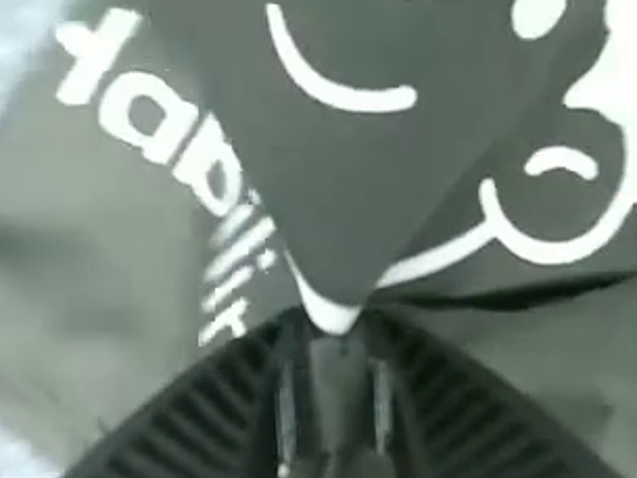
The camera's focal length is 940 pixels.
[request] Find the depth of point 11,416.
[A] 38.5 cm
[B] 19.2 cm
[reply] B
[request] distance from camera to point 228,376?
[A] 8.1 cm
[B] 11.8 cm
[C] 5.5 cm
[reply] B
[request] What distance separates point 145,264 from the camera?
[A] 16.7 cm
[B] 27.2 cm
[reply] A
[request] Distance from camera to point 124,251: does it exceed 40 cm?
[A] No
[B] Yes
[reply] A
